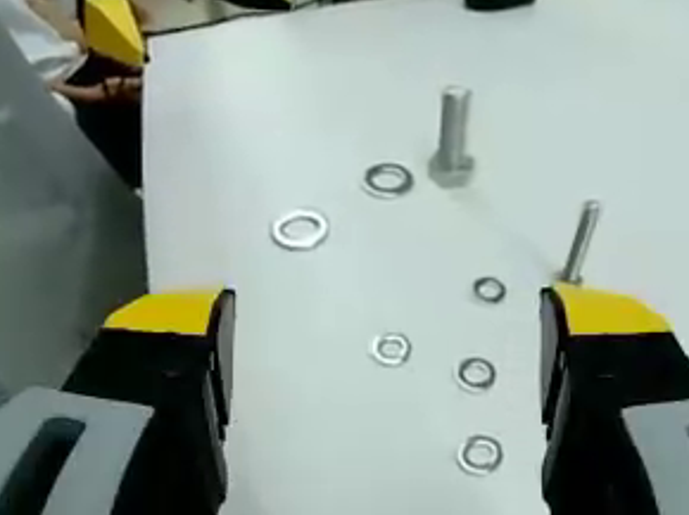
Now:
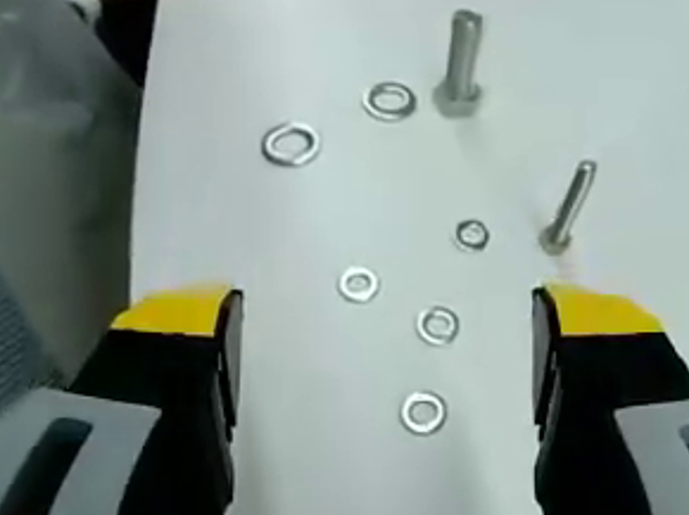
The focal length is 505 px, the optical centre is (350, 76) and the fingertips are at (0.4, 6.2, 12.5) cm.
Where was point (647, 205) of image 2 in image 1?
[647, 240]
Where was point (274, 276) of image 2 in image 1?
[303, 351]
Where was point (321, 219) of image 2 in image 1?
[340, 294]
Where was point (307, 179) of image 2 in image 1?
[319, 259]
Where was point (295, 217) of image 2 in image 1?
[314, 295]
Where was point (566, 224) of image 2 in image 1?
[576, 265]
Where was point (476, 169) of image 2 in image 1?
[481, 231]
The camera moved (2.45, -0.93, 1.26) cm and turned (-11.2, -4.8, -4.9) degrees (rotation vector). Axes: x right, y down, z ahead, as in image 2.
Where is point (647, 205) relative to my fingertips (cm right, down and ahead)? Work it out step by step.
Same point in image 1: (647, 240)
Lens distortion: too large to triangulate
Depth by eye ≈ 25.0 cm
Right of the camera ≈ 17.3 cm
Down from the camera ≈ 7.5 cm
Offset = (right, down, depth) - fingertips = (17.3, 7.5, 25.0) - (0.4, 6.2, 12.5) = (16.9, 1.3, 12.5) cm
If I closed now, would that point be between the fingertips? no
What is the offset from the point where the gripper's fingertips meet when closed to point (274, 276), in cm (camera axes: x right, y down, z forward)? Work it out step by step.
Same point in image 1: (303, 351)
Lens distortion: significant, but it mostly cancels in the depth
Without the rotation = (303, 351) rotated by (11.2, 4.8, 4.9) degrees = (330, 230)
Disparity in x = 330 - 274 = 56 px
Pixels from centre = 330 - 350 = -20 px
Depth = (focal length × move right - pixels from centre × move ahead) / disparity = (505 × 2.45 - (-20) × 1.26) / 56 = (1237.25 - (-25.2)) / 56 = 1262.45 / 56 = 22.5 cm
Right of the camera ≈ -3.6 cm
Down from the camera ≈ 9.5 cm
Offset = (right, down, depth) - fingertips = (-3.6, 9.5, 22.5) - (0.4, 6.2, 12.5) = (-4.0, 3.3, 10.0) cm
If I closed now, would that point be between the fingertips? no
